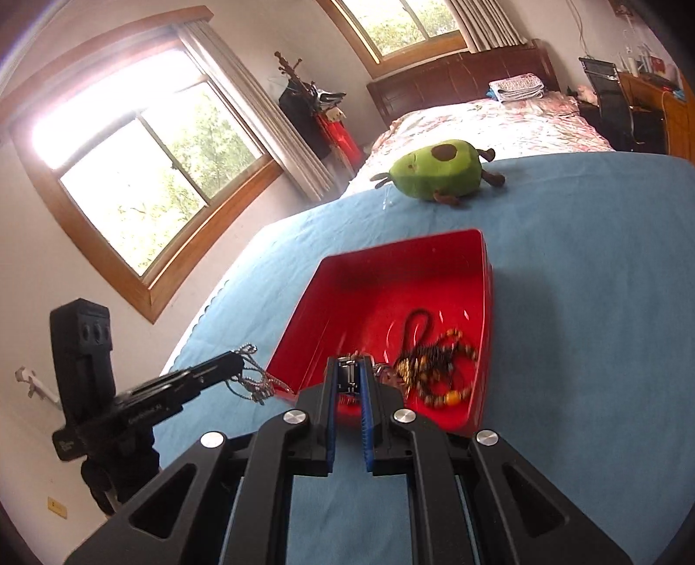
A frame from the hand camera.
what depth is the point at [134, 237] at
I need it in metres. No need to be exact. 1.19 m
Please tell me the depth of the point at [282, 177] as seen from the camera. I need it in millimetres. 1965 mm
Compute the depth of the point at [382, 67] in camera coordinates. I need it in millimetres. 2001 mm
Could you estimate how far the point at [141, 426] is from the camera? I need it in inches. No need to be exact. 4 in
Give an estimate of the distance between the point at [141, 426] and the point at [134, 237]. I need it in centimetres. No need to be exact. 160 cm
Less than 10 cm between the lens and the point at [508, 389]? Nope
